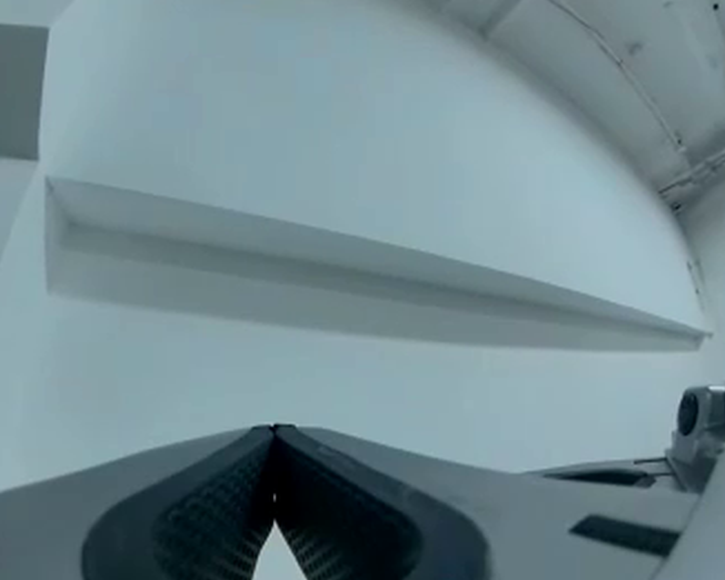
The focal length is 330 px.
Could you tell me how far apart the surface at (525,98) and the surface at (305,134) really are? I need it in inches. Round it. roughly 58in
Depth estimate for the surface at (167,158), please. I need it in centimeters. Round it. roughly 46cm
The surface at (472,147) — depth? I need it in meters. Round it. roughly 1.00m
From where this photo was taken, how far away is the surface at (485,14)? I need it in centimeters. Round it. roughly 159cm
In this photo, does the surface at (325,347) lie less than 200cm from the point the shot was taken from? yes
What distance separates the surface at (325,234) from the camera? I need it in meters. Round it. roughly 0.61m
